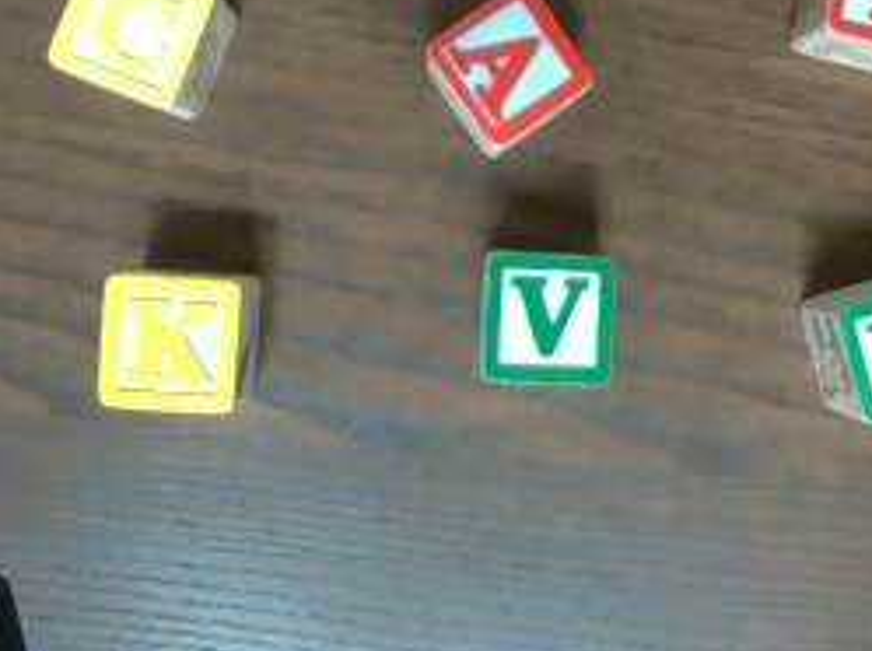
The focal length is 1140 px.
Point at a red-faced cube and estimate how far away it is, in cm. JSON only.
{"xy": [509, 75], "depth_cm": 26.4}
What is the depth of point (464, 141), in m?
0.293
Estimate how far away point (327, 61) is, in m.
0.289
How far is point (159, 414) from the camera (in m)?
0.284
